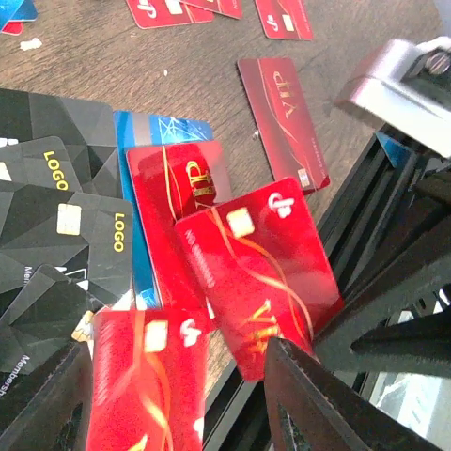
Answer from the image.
what's the forward distance to the blue VIP card seen at (138, 129) from the fingertips along the gripper's pointing direction Approx. 9.1 centimetres.
how far is the red VIP credit card seen at (255, 253) in front of gripper along the direction its pointing Approx. 6.8 centimetres.
If the end effector travels 10 centimetres straight along where it's pointed, does it stop short of the black VIP card seen at (36, 225)? (yes/no) No.
How far is the blue VIP card seen at (138, 129) laterally from where the fingertips are? Left: 1.7 centimetres.
To get the tool pointing straight at the black VIP card seen at (36, 225), which way do I go and by how much? Left: 5.0 centimetres; up: 1.9 centimetres.
what sideways move puts the gripper in line with the red VIP credit card seen at (255, 253)? Right: 3.3 centimetres.
